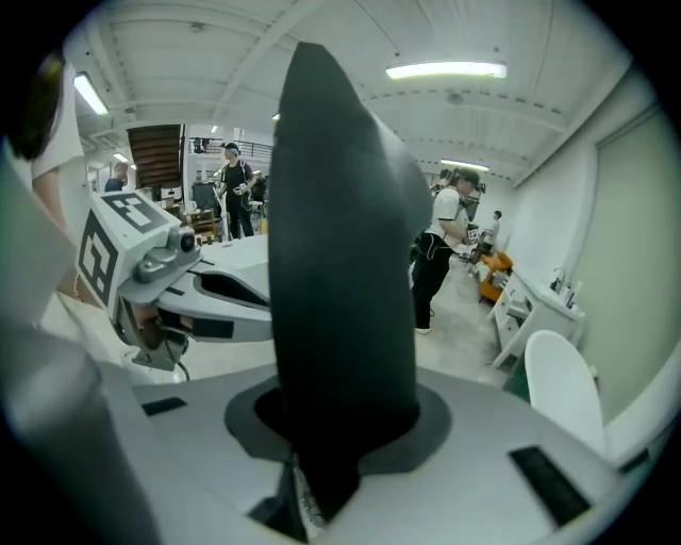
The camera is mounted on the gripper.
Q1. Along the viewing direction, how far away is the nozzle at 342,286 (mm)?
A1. 61 mm or so.

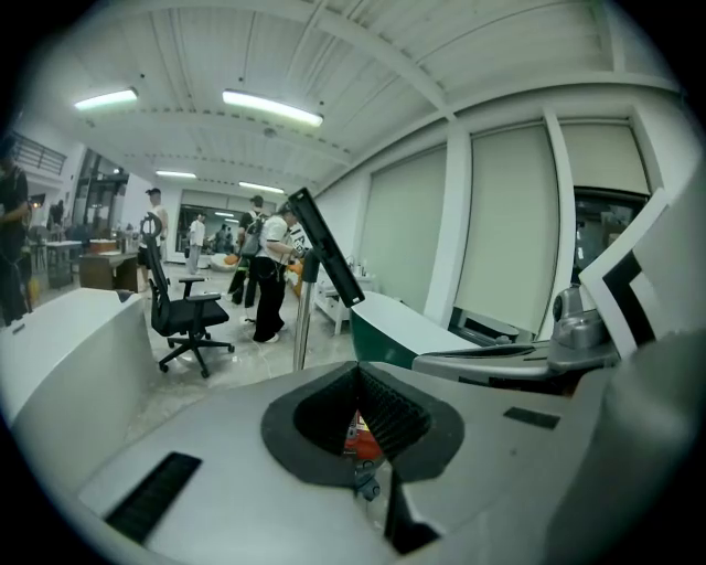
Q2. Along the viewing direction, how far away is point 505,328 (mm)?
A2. 1371 mm or so.

